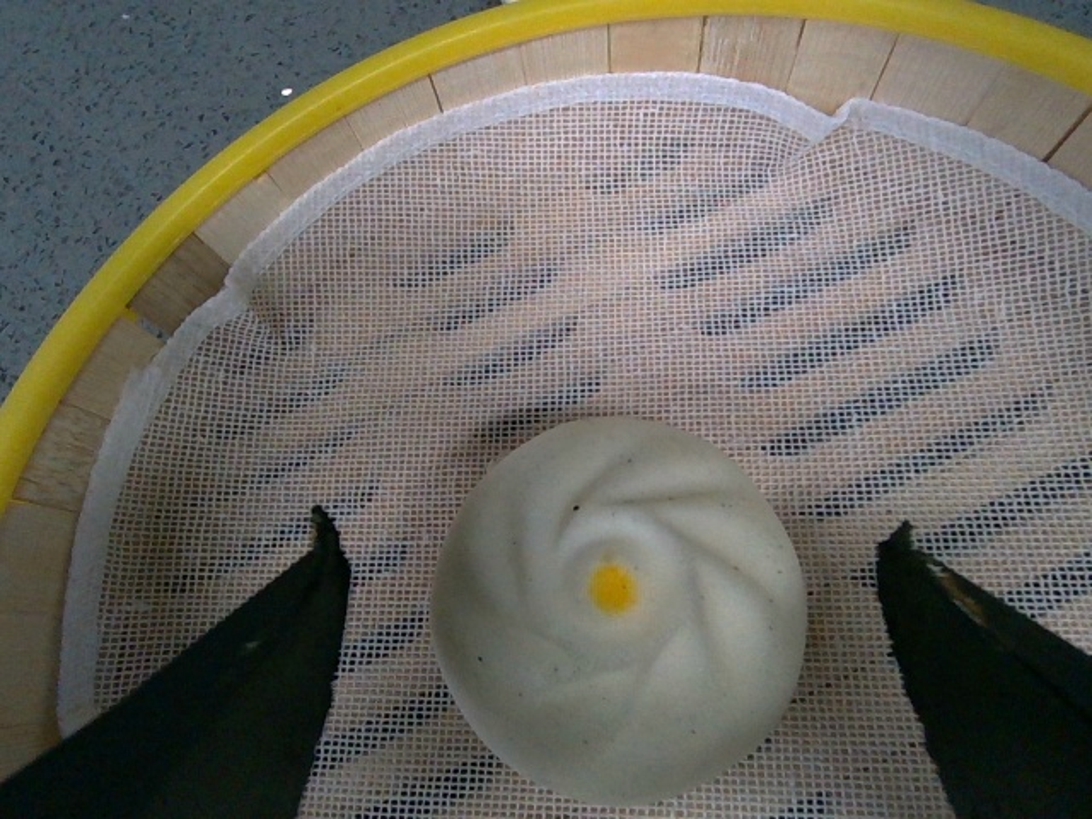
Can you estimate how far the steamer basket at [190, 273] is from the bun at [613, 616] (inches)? 4
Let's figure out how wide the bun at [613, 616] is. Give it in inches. 2
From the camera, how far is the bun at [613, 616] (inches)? 3
